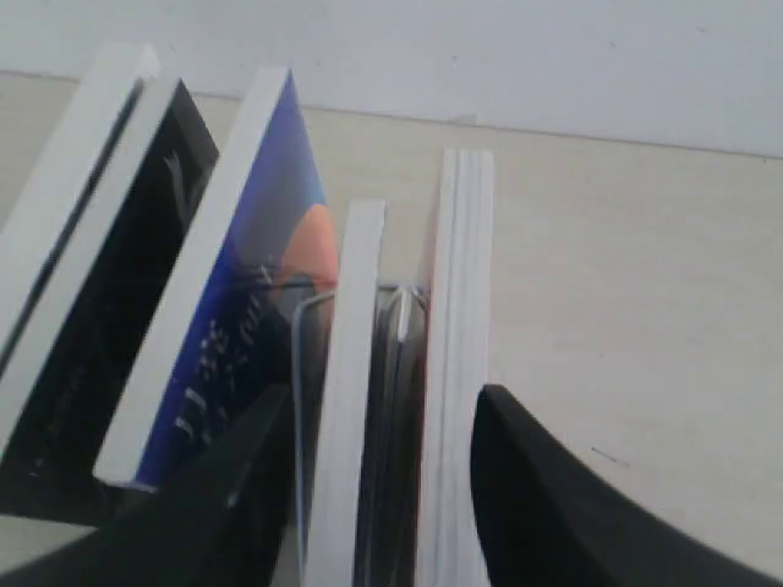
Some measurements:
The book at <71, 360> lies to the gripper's left.
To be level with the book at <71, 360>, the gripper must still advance 5.1 centimetres.
